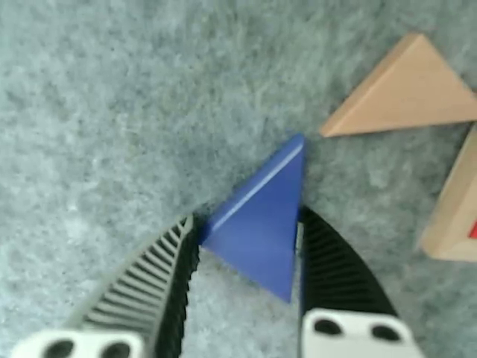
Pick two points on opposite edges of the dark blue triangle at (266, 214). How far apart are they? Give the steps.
Physical size: about 2.8 cm
Endpoints: (214, 210), (299, 218)
Size in the image = sqrt((299 - 214)^2 + (218 - 210)^2) = 85 px
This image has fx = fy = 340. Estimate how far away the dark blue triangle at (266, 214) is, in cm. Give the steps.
Distance = focal length * physical size / size in the image = 340 * 2.8 / 85 = 11.2 cm
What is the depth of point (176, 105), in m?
0.101
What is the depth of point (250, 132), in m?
0.103
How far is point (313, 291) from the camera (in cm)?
8.6
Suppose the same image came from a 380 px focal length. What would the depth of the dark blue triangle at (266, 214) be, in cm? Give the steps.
Distance = focal length * physical size / size in the image = 380 * 2.8 / 85 = 12.5 cm
